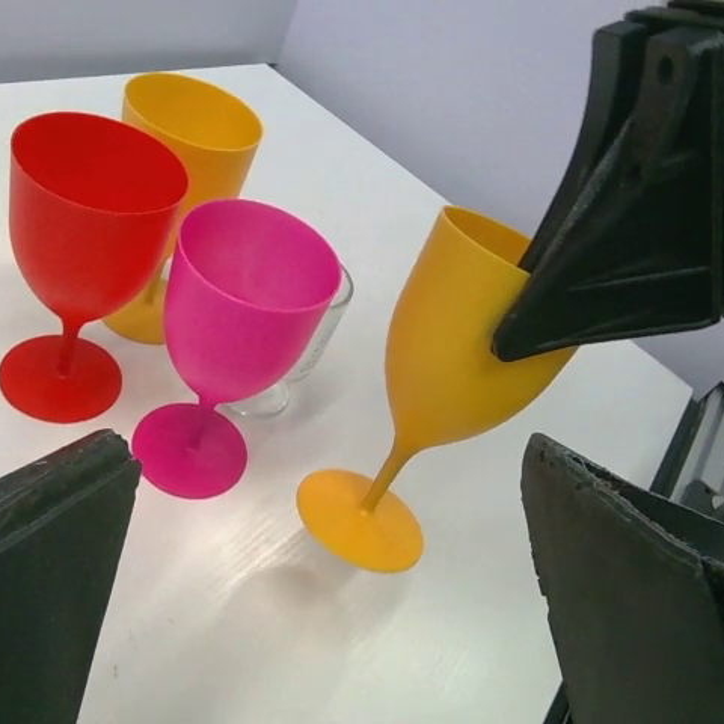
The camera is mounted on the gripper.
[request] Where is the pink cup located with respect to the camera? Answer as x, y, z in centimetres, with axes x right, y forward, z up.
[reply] -5.1, 37.0, 4.9
